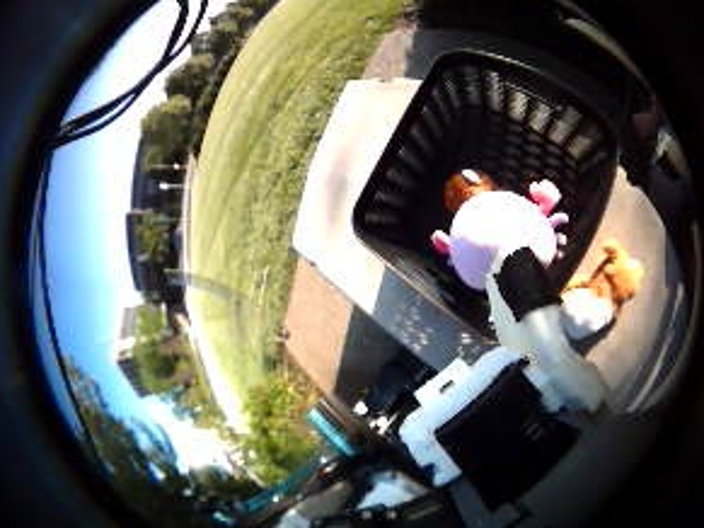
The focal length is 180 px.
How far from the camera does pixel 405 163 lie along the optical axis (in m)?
0.277

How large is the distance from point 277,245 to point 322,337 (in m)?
0.973

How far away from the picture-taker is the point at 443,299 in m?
0.230

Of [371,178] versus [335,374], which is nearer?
[371,178]

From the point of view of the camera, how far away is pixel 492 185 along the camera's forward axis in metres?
0.207

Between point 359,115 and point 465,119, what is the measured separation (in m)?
0.280

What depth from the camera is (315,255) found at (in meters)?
0.577

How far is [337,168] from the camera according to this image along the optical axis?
47.1 cm

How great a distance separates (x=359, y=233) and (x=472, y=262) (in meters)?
0.165

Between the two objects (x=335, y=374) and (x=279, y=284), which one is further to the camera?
(x=279, y=284)

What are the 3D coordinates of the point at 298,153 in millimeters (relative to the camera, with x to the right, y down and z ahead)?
(-467, -943, 1407)

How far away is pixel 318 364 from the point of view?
1.591m

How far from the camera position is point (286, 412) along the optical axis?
4.839 feet

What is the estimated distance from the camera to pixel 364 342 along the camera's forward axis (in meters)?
1.194

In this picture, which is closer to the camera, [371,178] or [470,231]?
[470,231]

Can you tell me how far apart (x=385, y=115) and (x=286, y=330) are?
79.37 inches

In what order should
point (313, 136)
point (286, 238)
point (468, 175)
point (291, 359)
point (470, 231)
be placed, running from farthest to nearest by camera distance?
point (291, 359)
point (286, 238)
point (313, 136)
point (468, 175)
point (470, 231)

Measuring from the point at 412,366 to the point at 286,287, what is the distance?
143.1cm

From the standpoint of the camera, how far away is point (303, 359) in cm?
174.5

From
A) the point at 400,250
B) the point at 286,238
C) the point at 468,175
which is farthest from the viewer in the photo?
the point at 286,238

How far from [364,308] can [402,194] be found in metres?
0.301

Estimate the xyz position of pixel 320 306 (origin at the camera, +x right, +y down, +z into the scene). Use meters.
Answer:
(-0.253, 0.337, 1.439)

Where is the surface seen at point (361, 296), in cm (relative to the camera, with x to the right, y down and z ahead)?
(2.5, 8.7, 48.1)
